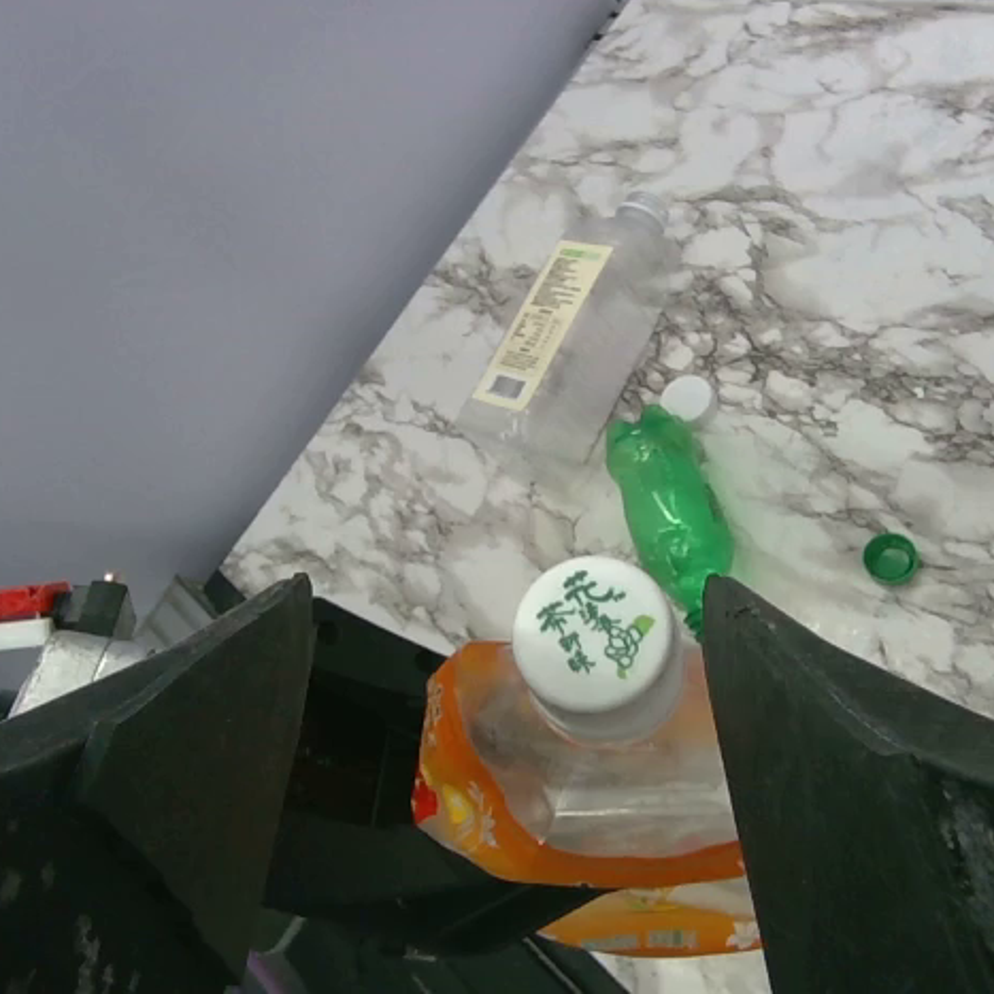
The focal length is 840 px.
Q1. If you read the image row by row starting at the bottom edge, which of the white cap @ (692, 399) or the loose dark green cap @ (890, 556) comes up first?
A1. the loose dark green cap

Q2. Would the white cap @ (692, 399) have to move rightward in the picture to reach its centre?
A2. no

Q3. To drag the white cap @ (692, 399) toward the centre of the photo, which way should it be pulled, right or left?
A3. left

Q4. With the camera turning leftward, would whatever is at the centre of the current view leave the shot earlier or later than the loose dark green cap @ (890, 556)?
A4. later

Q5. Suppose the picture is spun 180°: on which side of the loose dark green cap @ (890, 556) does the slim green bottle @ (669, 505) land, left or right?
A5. right

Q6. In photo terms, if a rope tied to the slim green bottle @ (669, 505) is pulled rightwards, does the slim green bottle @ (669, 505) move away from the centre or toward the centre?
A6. away from the centre

